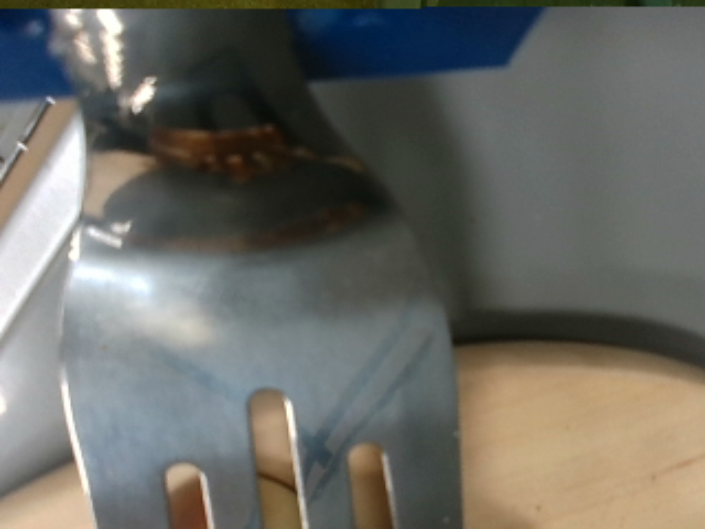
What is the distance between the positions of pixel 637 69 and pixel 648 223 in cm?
2.6

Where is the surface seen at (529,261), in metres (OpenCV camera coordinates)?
(0.029, 0.000, 0.116)

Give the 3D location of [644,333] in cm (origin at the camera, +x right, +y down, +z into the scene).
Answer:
(5.1, 1.3, 12.4)

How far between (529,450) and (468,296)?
0.089ft

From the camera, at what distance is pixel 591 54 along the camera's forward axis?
103 millimetres

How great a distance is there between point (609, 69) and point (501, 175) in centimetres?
2.2

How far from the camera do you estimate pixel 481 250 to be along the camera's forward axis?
0.114 m

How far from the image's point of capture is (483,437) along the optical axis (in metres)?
0.108

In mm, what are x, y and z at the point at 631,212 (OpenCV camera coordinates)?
(45, -8, 114)

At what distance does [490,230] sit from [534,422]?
0.104ft

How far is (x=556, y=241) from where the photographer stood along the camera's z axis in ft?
0.377

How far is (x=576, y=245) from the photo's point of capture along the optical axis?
0.379 feet

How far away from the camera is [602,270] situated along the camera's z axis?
118 millimetres

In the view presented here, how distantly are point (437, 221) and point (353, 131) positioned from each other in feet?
0.068

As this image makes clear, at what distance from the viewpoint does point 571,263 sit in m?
0.117

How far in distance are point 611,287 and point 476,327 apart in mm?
25

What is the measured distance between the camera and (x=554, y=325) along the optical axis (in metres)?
0.121

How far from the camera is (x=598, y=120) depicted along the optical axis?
0.352ft

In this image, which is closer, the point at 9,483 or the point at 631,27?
the point at 631,27

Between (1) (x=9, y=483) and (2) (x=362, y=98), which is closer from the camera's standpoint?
(2) (x=362, y=98)
